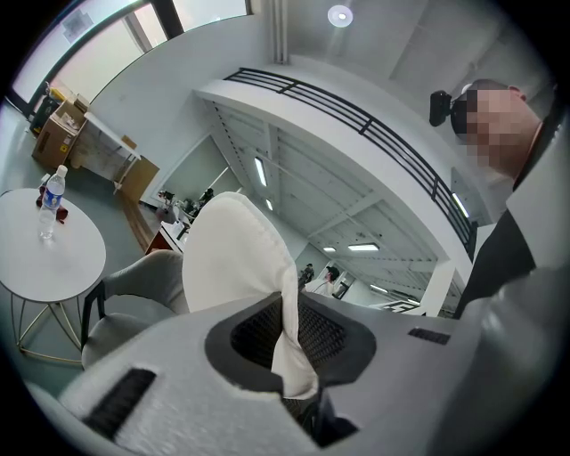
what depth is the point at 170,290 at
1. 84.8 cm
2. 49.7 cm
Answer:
2
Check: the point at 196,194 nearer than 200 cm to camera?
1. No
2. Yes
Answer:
1
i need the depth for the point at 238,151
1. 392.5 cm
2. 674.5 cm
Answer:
1
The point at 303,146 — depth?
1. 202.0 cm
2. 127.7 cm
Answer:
1
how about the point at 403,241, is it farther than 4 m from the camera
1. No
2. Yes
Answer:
1
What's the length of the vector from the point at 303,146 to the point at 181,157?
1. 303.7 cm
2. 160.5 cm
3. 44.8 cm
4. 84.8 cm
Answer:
1
